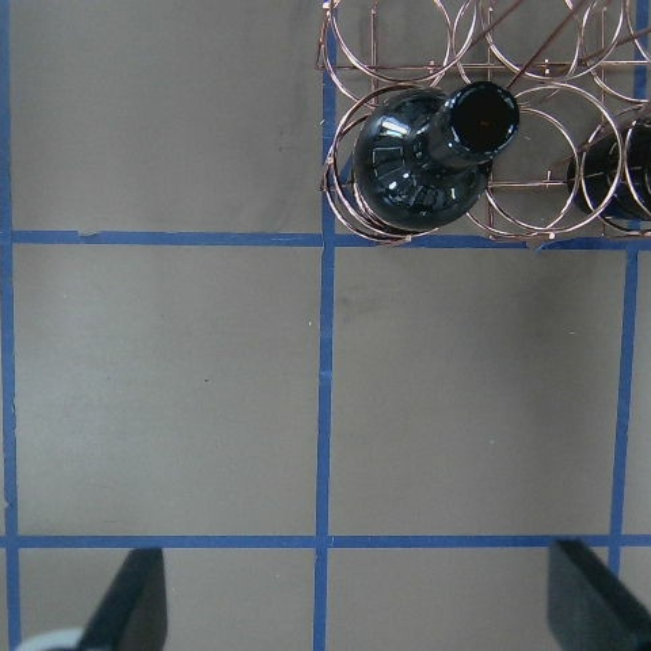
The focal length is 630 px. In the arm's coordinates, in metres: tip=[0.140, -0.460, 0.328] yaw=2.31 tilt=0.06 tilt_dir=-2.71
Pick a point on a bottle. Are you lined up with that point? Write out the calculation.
Bottle: pixel (418, 129)
Where the gripper would land: (314, 387)
Error right in the picture ≈ 0.045 m
Error up in the picture ≈ 0.146 m
Picture right, in the arm's axes = (cos(yaw), sin(yaw)) = (cos(2.31), sin(2.31)) = (-0.674, 0.739)
Picture up, in the arm's axes = (-sin(yaw), cos(yaw)) = (-0.739, -0.674)
Move = error right * picture right + error up * picture up = 0.045 * (-0.674, 0.739) + 0.146 * (-0.739, -0.674) = (-0.138, -0.065) m
Target = tip + move = (0.140, -0.460) + (-0.138, -0.065) = (0.002, -0.525) m
Distance to move = sqrt((-0.138)^2 + (-0.065)^2) = 0.153 m
Lined up (within 0.02 m)? 0.153 >= 0.02, so no
